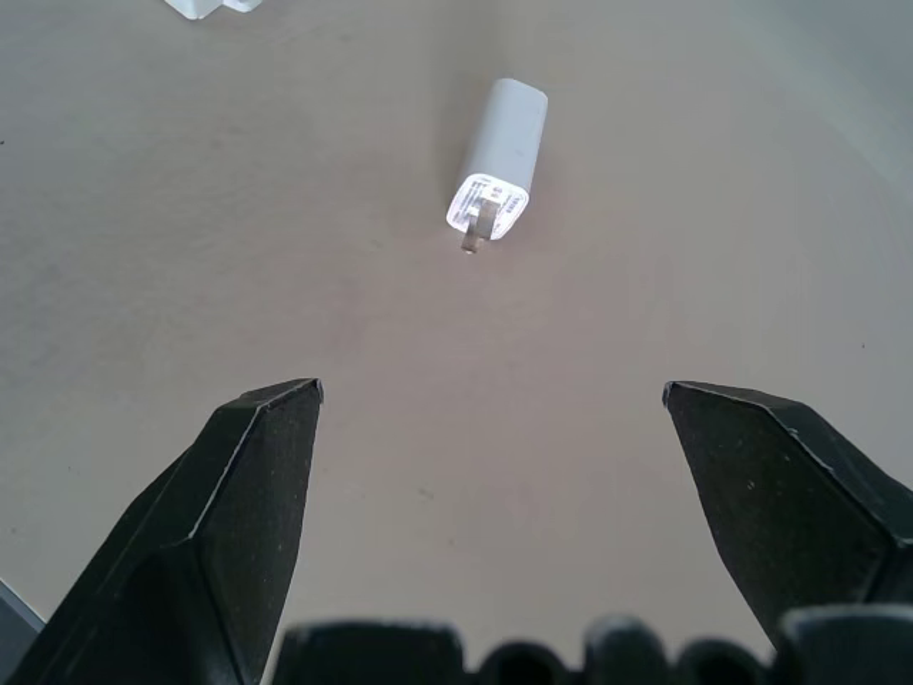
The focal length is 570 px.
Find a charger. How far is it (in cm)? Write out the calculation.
Location: (500, 154)
Edge pixels: (471, 251), (530, 87)
Size in the image = √((530 - 471)² + (251 - 87)²) = 174 px
Actual size ≈ 6.4 cm
Depth = focal length · actual size / size in the image = 570 · 6.4 / 174 = 21.0 cm
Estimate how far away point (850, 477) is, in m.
0.064
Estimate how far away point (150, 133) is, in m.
0.201
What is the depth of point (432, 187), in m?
0.231
